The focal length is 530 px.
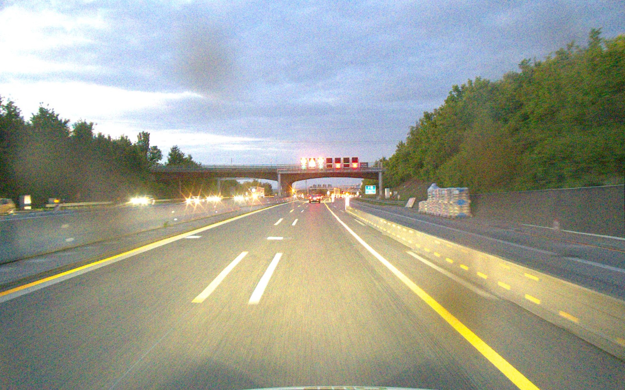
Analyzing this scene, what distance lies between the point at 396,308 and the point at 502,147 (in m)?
27.7

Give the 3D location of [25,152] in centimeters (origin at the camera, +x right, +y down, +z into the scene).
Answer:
(-3563, -456, 6401)

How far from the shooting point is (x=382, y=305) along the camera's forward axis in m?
7.23

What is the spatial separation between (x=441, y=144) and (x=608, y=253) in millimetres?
38504

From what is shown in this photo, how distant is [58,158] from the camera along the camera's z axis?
73850 mm

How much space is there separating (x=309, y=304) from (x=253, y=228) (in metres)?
16.0

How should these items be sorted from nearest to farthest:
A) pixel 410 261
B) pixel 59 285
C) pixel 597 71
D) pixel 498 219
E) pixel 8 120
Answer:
pixel 59 285 < pixel 410 261 < pixel 498 219 < pixel 597 71 < pixel 8 120

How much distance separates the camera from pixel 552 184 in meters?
23.8

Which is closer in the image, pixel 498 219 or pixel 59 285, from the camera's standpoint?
pixel 59 285

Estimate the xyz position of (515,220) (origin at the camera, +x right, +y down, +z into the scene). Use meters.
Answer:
(9.68, 1.36, 25.78)

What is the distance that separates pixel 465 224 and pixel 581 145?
6.58 meters

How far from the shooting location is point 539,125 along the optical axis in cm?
3346

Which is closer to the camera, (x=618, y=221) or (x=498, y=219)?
(x=618, y=221)

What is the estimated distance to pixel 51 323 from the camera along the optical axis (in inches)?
243

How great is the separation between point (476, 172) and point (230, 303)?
117 ft

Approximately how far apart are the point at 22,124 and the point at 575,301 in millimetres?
74770

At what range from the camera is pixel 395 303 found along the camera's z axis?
7.35 meters

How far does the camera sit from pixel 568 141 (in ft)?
80.2

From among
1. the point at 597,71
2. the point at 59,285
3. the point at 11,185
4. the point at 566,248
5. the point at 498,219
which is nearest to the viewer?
the point at 59,285

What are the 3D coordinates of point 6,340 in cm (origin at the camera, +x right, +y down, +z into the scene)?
(-325, 147, 548)

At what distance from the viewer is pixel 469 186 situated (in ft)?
131

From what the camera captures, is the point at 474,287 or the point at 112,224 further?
the point at 112,224

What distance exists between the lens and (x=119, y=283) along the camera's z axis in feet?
29.0
